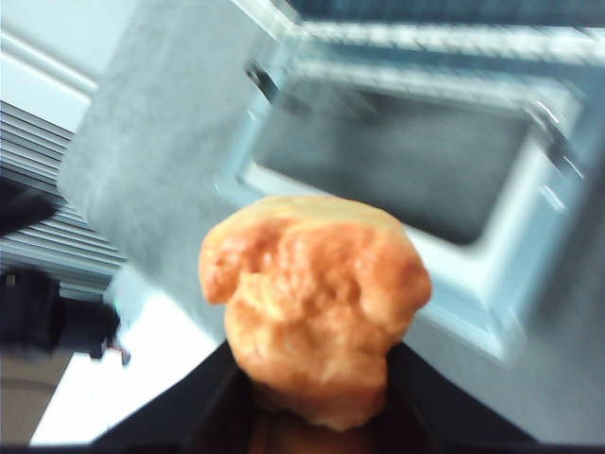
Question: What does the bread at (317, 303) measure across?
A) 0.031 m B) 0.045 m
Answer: B

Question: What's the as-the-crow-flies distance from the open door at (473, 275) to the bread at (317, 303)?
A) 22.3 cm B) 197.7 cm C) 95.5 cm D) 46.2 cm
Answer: A

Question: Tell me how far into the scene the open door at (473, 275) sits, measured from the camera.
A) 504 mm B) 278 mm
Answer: B

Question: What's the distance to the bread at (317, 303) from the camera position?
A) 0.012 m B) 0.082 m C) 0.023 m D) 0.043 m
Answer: B

